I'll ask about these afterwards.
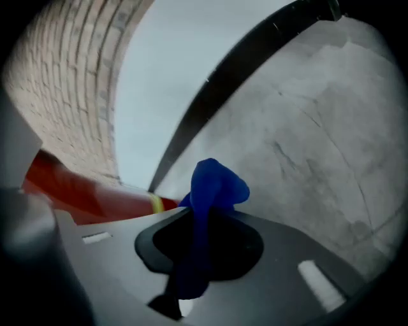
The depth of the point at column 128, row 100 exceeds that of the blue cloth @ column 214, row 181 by 17.2 cm.
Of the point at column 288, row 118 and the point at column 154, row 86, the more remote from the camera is the point at column 154, row 86.
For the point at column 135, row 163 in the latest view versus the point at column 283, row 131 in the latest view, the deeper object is the point at column 135, row 163 in the latest view.
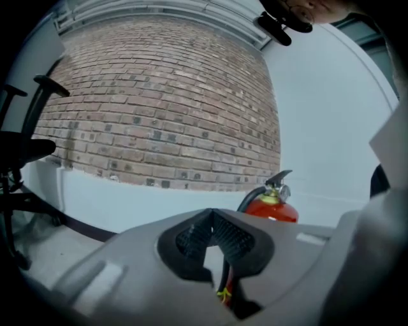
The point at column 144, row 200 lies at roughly 39.2 cm from the camera.
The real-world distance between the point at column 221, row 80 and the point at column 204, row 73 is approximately 13.9 cm.
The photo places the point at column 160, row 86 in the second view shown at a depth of 44.3 cm.
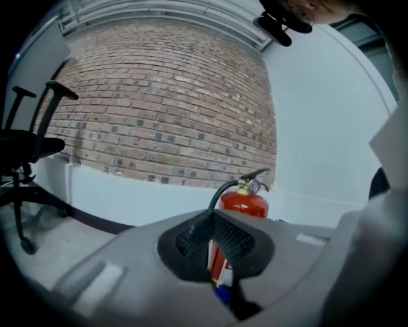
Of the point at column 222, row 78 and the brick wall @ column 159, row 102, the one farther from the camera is the point at column 222, row 78.
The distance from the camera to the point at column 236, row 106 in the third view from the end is 24.3 cm.
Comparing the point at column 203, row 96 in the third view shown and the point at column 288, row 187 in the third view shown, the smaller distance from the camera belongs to the point at column 203, row 96 in the third view shown.
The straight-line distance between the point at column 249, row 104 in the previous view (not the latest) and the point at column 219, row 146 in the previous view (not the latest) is 47.6 cm.
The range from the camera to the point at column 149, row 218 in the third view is 43.7 cm.
